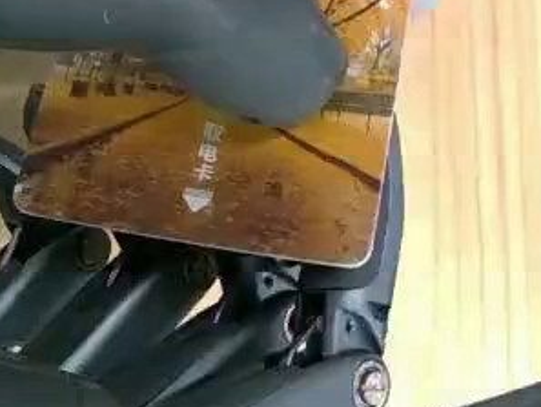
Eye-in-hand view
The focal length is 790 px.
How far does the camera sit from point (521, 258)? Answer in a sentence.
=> I'd estimate 229mm.
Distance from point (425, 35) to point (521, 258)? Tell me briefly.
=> Estimated: 72mm.
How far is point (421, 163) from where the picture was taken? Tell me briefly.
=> Estimated at 212mm.
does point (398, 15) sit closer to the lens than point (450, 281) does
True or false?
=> True.
